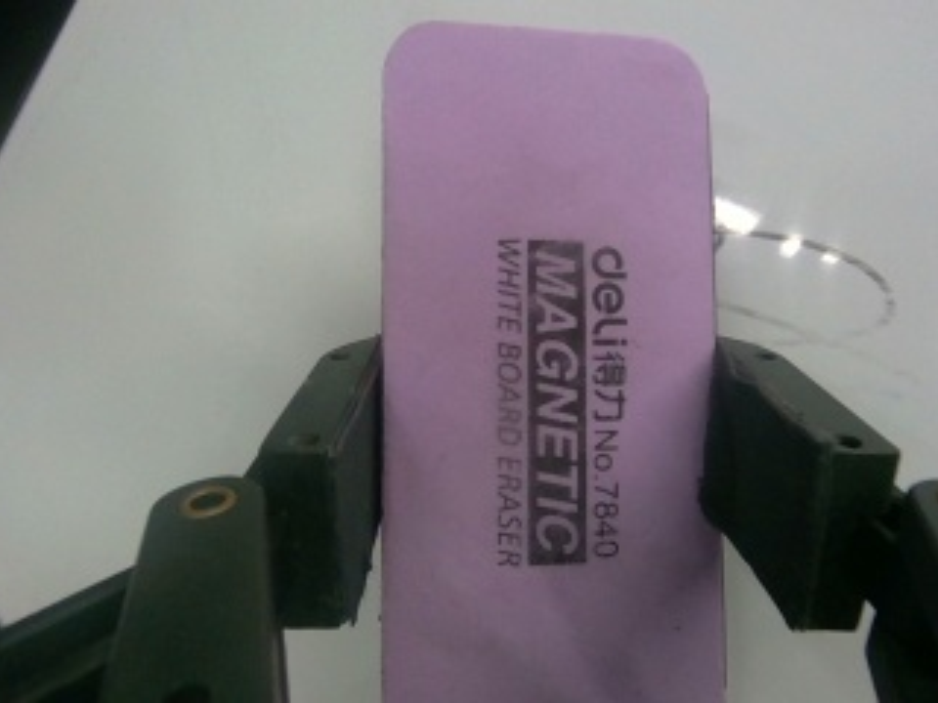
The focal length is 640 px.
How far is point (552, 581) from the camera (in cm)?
9.0
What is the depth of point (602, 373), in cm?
9.2
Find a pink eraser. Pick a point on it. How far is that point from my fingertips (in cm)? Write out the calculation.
Where the fingertips would meet: pixel (538, 399), depth ≈ 11.2 cm
Pink eraser: pixel (552, 560), depth ≈ 9.0 cm
Ahead = object depth − fingertip depth = 9.0 − 11.2 = -2.2 cm
Right of the fingertips ≈ 0.0 cm
Down from the fingertips ≈ 2.1 cm
Straight-line distance = √(ahead² + right² + down²) = √((-2.2)² + 0.0² + 2.1²) = 3.0 cm
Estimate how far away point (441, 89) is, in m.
0.094
